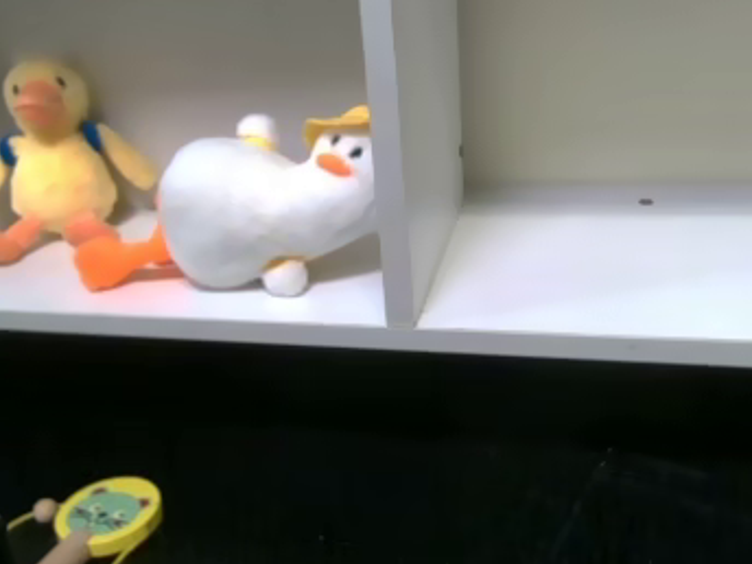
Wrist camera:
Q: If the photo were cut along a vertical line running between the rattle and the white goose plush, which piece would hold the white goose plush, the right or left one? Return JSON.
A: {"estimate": "right"}
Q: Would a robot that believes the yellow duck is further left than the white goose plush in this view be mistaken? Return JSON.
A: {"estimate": "no"}
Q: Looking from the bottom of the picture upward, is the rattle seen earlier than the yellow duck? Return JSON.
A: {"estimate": "yes"}
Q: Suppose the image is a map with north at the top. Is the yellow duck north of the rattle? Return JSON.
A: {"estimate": "yes"}
